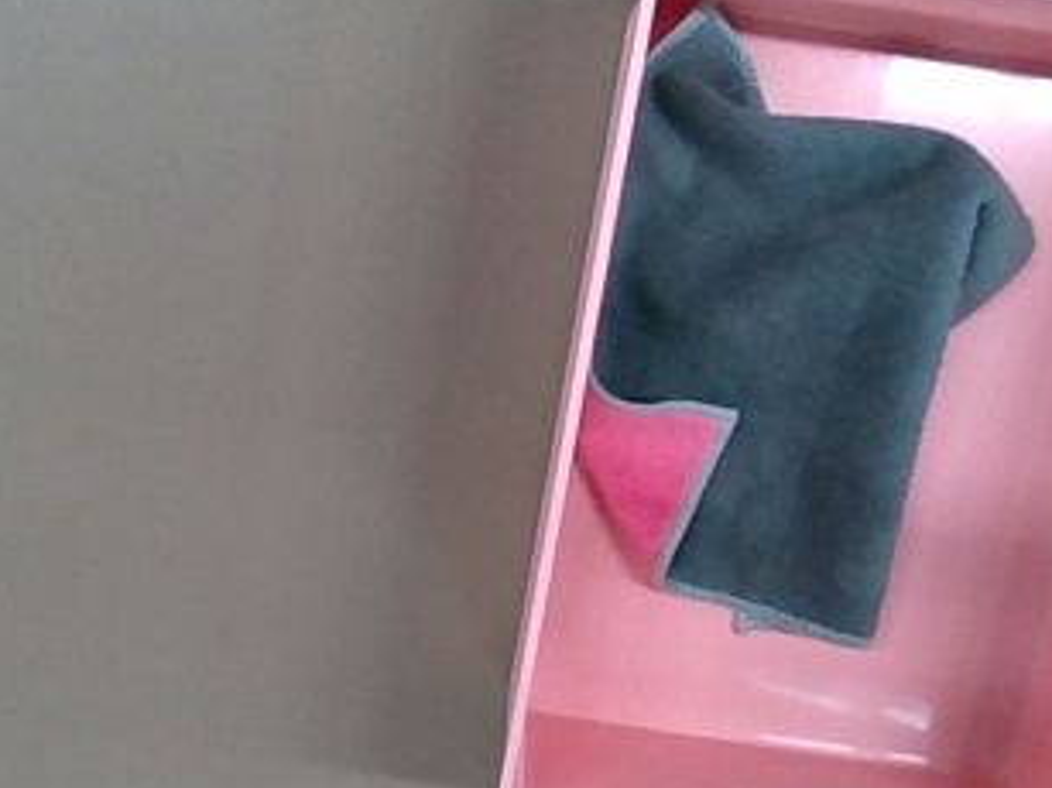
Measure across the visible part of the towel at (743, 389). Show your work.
Actual size ≈ 19.7 cm
Edges: (664, 583), (854, 121)
Size in the image = √((854 − 664)² + (583 − 121)²) = 500 px
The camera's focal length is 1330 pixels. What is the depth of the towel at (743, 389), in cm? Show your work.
Depth = focal length × actual size / size in the image = 1330 × 19.7 / 500 = 52.4 cm
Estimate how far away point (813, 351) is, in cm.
51.7
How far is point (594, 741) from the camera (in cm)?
55.3
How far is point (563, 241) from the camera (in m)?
0.53
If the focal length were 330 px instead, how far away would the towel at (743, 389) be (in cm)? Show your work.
Depth = focal length × actual size / size in the image = 330 × 19.7 / 500 = 13.0 cm
